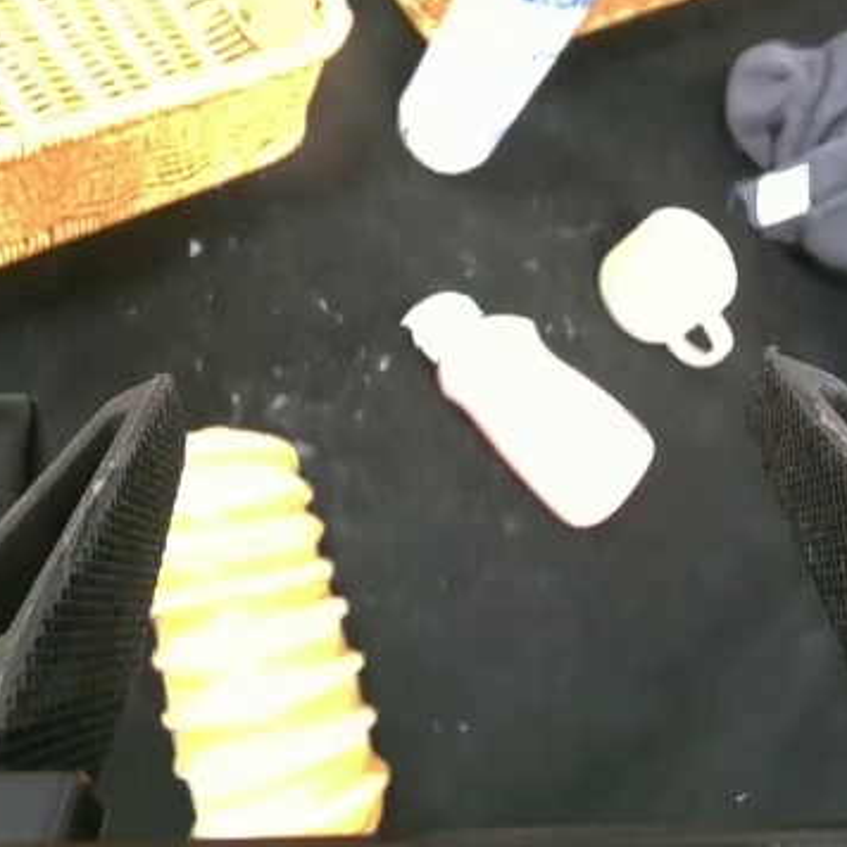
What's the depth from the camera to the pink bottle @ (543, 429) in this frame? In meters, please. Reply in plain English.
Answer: The z-distance from the camera to the pink bottle @ (543, 429) is 0.316 meters.
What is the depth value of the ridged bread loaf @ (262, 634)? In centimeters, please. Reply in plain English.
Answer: From where the picture was taken, the ridged bread loaf @ (262, 634) is about 23.8 centimeters away.
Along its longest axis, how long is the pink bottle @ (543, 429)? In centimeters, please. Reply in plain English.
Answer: The actual length of the pink bottle @ (543, 429) is close to 11.7 centimeters.
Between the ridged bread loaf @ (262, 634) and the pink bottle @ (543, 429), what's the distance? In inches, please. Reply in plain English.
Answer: The ridged bread loaf @ (262, 634) and the pink bottle @ (543, 429) sit about 5.6 inches from each other.
